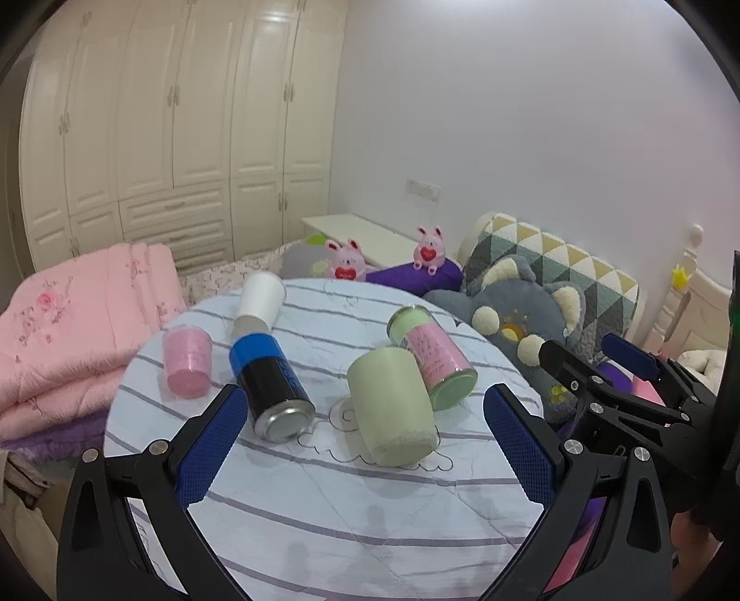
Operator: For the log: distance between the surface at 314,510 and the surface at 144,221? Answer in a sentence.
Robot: Measured point to point, the surface at 314,510 and the surface at 144,221 are 1.925 metres apart.
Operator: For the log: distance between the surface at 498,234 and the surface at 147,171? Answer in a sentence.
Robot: Measured point to point, the surface at 498,234 and the surface at 147,171 are 1.938 metres apart.
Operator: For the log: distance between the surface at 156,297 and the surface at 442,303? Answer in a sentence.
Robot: Measured point to point, the surface at 156,297 and the surface at 442,303 are 1.002 metres apart.
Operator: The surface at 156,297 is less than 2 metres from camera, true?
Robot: yes
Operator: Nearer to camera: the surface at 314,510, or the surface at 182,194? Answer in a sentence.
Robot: Weighing the surface at 314,510 against the surface at 182,194 for camera distance, the nearer is the surface at 314,510.
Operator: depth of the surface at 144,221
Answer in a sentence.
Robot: The estimated depth of the surface at 144,221 from the camera is 1.367 metres.
